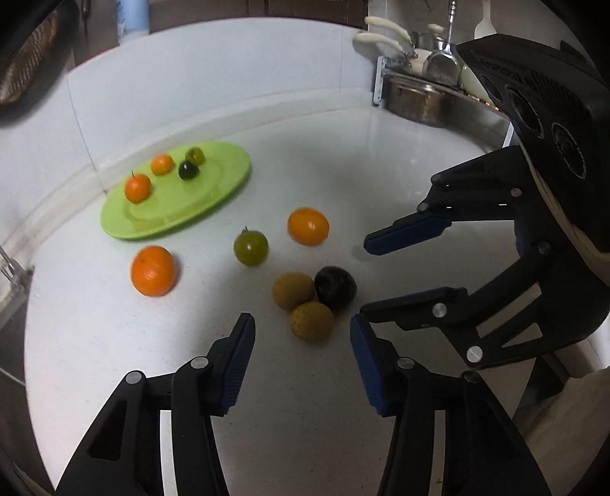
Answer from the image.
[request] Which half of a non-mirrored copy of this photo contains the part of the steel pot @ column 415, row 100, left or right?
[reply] Right
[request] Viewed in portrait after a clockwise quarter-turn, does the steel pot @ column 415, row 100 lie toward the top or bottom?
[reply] Bottom
